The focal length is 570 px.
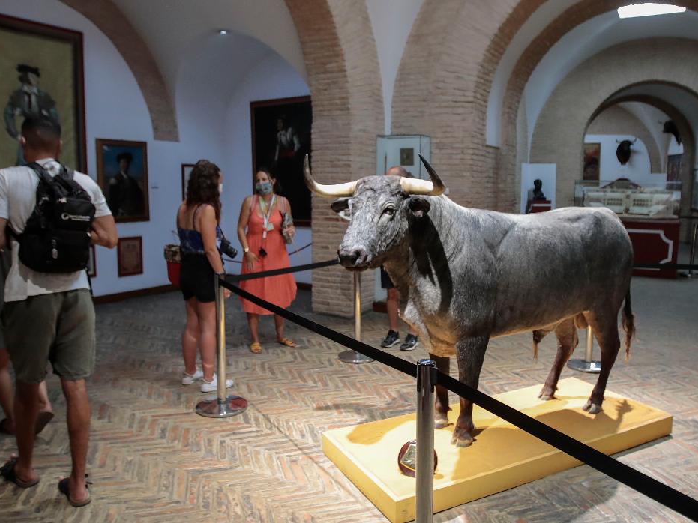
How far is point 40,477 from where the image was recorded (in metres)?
3.84

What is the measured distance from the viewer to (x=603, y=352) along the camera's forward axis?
4373 millimetres

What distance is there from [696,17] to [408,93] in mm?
8971

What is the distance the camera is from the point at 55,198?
3075mm

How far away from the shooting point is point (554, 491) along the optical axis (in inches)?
145

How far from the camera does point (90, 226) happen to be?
10.6 feet

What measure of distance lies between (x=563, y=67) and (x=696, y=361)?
1038cm

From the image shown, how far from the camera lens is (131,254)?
10153mm

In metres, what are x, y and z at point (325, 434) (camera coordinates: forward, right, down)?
(4.22, -0.18, 1.27)

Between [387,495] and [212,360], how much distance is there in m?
2.56

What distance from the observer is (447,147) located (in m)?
8.59

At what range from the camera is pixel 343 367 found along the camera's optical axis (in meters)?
6.17

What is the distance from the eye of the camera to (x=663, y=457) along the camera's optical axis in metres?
4.11

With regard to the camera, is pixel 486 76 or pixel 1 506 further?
pixel 486 76

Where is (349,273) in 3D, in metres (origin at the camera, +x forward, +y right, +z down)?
(8.32, 0.01, 0.18)

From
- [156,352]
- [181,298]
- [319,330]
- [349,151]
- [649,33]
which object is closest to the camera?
[319,330]

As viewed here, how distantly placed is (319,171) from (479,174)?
257cm

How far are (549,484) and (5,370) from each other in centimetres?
396

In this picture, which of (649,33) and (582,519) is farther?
(649,33)

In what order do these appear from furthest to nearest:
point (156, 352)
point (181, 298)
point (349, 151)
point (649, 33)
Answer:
point (649, 33)
point (181, 298)
point (349, 151)
point (156, 352)

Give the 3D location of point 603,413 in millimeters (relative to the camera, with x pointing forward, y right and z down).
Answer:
(4420, 1959, 1170)

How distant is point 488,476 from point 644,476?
201 centimetres

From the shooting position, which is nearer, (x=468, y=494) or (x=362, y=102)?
(x=468, y=494)
